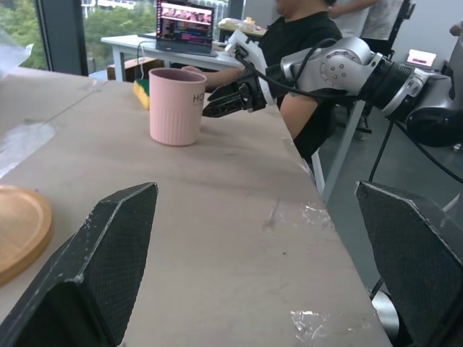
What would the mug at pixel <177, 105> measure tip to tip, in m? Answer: Best guess, 0.109 meters.
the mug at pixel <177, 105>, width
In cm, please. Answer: I'd say 7.1 centimeters.
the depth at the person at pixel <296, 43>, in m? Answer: 0.871 meters or so.
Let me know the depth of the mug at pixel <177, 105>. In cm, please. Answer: Around 36.4 centimeters.
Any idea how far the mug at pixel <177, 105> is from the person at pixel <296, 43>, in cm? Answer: Looks like 65.1 centimeters.
